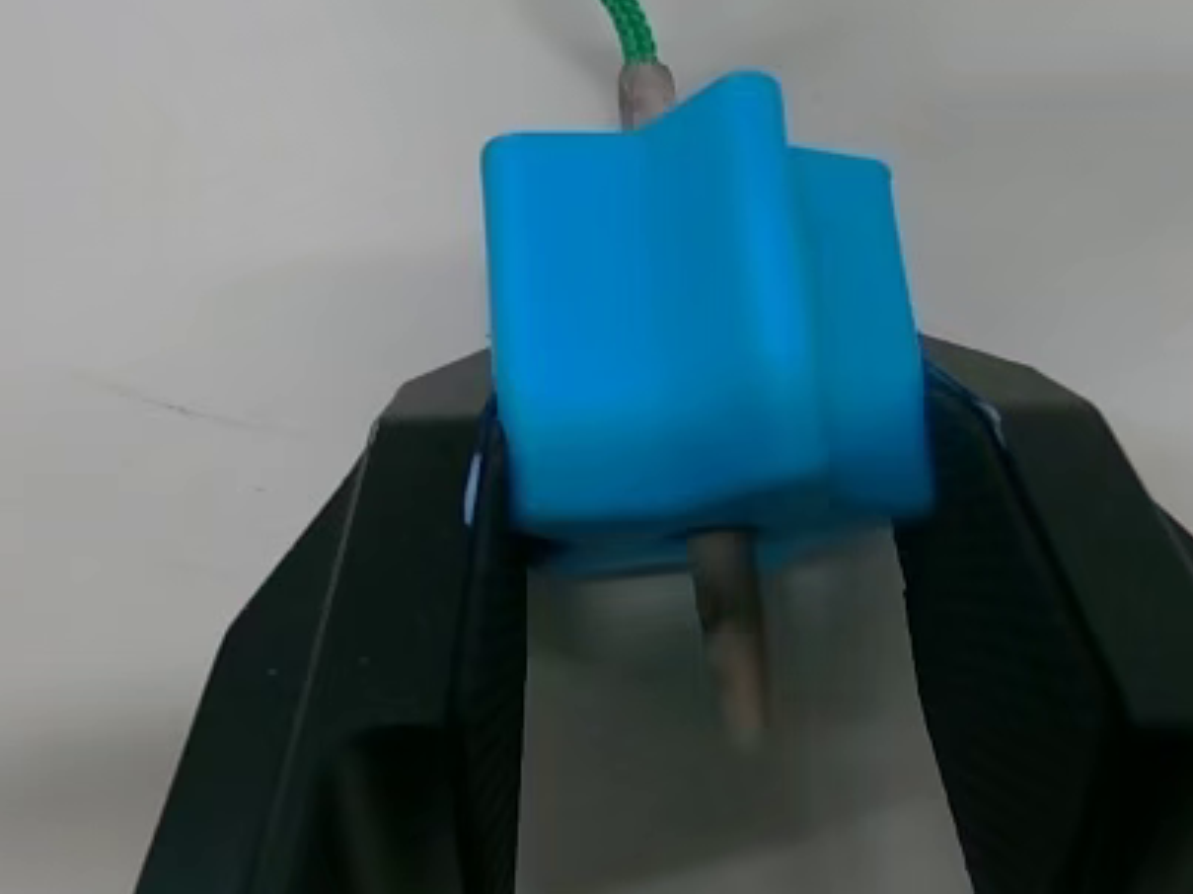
Operator: How wide must the gripper open to fit around the blue block near 706,347 in inches?
Robot: 1.2 inches
